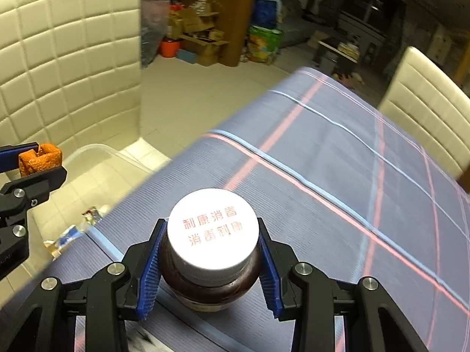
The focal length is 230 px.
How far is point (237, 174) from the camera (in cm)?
22.4
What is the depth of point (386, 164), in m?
0.291
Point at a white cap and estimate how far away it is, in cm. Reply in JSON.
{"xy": [213, 225], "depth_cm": 7.2}
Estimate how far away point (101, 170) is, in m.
0.454
